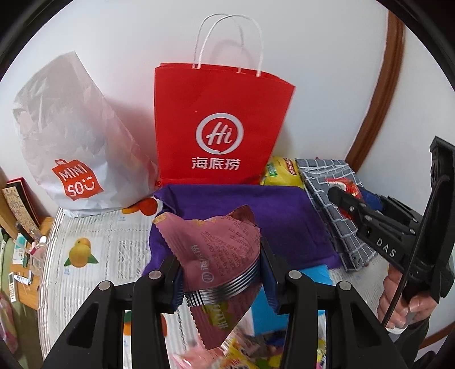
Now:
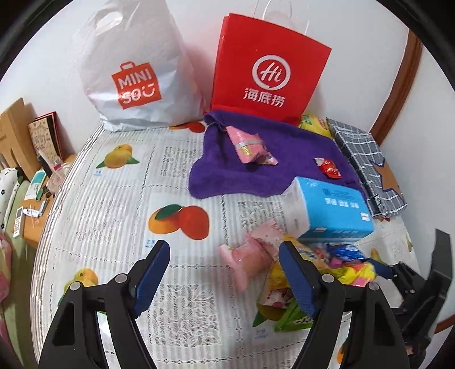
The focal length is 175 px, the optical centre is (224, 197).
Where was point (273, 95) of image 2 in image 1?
[226, 159]
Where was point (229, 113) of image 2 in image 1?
[179, 187]
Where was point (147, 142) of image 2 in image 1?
[102, 234]
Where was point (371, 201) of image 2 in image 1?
[345, 255]
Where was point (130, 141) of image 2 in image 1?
[87, 233]
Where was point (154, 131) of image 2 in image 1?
[108, 216]
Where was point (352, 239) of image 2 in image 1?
hidden
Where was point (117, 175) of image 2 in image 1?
[82, 275]
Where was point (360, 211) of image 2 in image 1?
hidden
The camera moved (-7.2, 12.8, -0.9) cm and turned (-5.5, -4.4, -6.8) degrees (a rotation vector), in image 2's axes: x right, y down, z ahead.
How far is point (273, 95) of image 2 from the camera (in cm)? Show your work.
Same point in image 1: (226, 159)
Lens distortion: too large to triangulate
Depth by eye: about 33.8 cm
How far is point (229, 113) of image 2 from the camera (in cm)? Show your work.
Same point in image 1: (179, 187)
Lens distortion: too large to triangulate
Depth by eye: about 37.1 cm
